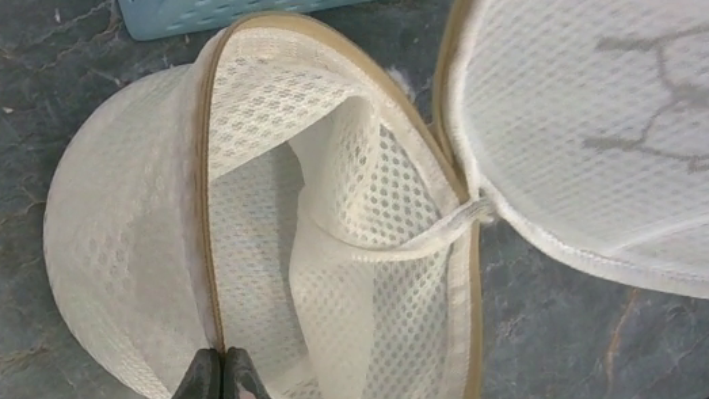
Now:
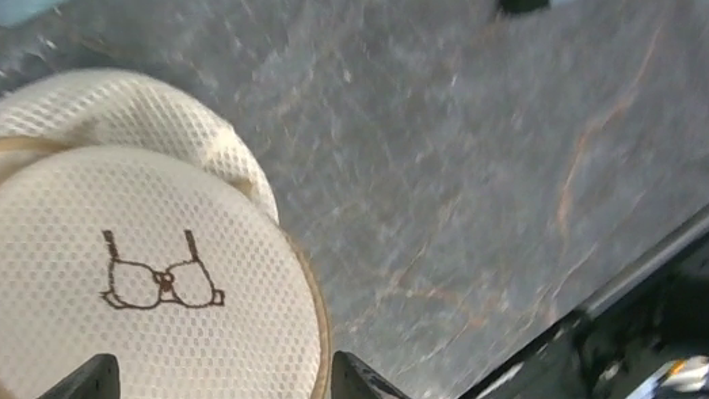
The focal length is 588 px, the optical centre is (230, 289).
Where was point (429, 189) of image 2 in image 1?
[493, 301]
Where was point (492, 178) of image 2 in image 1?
[552, 305]
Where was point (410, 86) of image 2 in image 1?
hidden
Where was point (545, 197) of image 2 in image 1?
[597, 336]
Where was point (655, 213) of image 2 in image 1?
[692, 377]
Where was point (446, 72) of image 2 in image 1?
hidden
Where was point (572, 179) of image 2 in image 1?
[623, 324]
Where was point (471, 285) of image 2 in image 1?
out of view
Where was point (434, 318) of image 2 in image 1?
out of view
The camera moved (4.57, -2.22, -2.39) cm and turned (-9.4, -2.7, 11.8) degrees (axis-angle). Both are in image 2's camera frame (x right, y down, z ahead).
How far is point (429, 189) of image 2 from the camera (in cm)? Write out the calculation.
Match in image 1: (493, 301)
Lens distortion: small
Corrected for the turn = (493, 301) rotated by (9.4, 2.7, -11.8) degrees = (519, 144)
Shift in x = 519 - 429 = 90 px
Pixels from centre = 519 - 230 = 289 px
Depth = (focal length × move right - pixels from centre × move ahead) / shift = (588 × 4.57 - 289 × (-2.39)) / 90 = (2687.16 - (-690.71)) / 90 = 3377.87 / 90 = 37.5 cm
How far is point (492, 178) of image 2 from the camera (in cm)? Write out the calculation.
Match in image 1: (552, 305)
Lens distortion: small
Corrected for the turn = (552, 305) rotated by (9.4, 2.7, -11.8) degrees = (581, 135)
Shift in x = 581 - 492 = 89 px
Pixels from centre = 581 - 230 = 351 px
Depth = (focal length × move right - pixels from centre × move ahead) / shift = (588 × 4.57 - 351 × (-2.39)) / 89 = (2687.16 - (-838.89)) / 89 = 3526.05 / 89 = 39.6 cm
